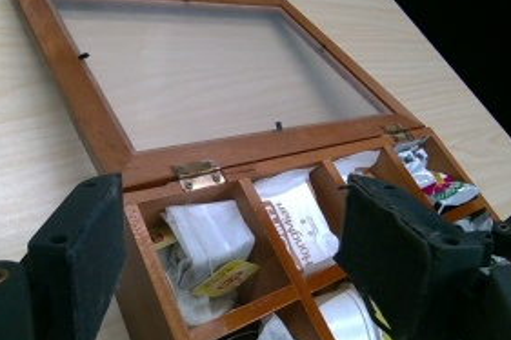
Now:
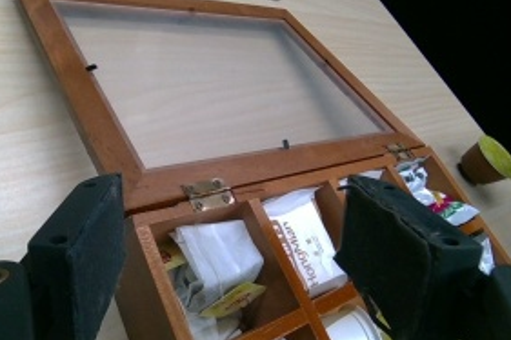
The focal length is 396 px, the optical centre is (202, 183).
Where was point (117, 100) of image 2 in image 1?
[112, 89]
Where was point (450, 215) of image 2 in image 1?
[450, 195]
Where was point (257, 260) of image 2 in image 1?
[248, 239]
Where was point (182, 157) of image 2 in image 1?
[178, 143]
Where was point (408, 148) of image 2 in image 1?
[406, 129]
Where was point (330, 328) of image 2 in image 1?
[323, 306]
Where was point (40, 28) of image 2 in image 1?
[34, 19]
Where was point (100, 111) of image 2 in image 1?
[92, 97]
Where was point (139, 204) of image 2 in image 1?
[128, 184]
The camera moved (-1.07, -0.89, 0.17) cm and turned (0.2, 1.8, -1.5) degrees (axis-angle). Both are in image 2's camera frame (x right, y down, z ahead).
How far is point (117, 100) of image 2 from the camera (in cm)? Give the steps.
Same point in image 1: (112, 89)
Lens distortion: small
With the camera's turn undone = (112, 89) rotated by (-0.2, -1.8, 1.5) degrees = (101, 87)
Shift in x = 101 - 117 = -16 px
Pixels from centre = 101 - 202 = -101 px
Depth = (focal length · move right - pixels from centre · move ahead) / shift = (396 · (-1.07) - (-101) · 0.17) / (-16) = (-423.72 - (-17.17)) / (-16) = -406.55 / (-16) = 25.4 cm
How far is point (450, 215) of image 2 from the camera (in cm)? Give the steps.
Same point in image 1: (450, 195)
Lens distortion: small
With the camera's turn undone = (450, 195) rotated by (-0.2, -1.8, 1.5) degrees = (433, 202)
Shift in x = 433 - 450 = -17 px
Pixels from centre = 433 - 202 = 231 px
Depth = (focal length · move right - pixels from centre · move ahead) / shift = (396 · (-1.07) - 231 · 0.17) / (-17) = (-423.72 - 39.27) / (-17) = -462.99 / (-17) = 27.2 cm
